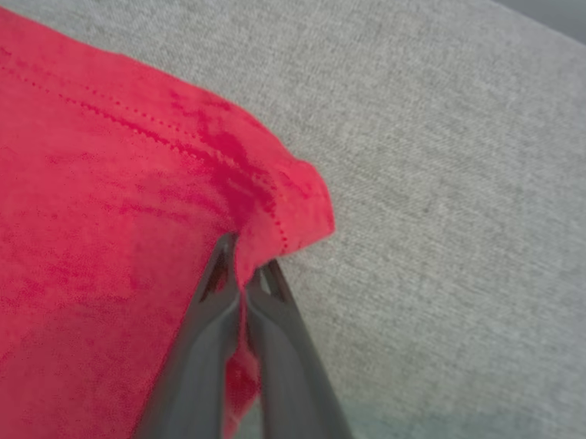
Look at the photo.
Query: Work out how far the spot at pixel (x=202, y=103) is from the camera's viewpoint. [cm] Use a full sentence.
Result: The estimated depth of the spot at pixel (x=202, y=103) from the camera is 10.7 cm.
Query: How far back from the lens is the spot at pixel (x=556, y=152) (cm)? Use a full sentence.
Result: Looking through the camera, the spot at pixel (x=556, y=152) is about 14.2 cm away.
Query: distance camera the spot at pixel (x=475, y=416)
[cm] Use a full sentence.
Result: Seen from the camera, the spot at pixel (x=475, y=416) lies at a depth of 12.0 cm.
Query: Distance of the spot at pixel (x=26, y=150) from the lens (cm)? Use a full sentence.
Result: The spot at pixel (x=26, y=150) has a depth from the camera of 9.7 cm.
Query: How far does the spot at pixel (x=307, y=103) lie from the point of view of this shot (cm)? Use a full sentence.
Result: The spot at pixel (x=307, y=103) lies at roughly 12.1 cm from the camera.
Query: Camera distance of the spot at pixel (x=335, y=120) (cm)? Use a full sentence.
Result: In this image, the depth of the spot at pixel (x=335, y=120) is roughly 12.2 cm.
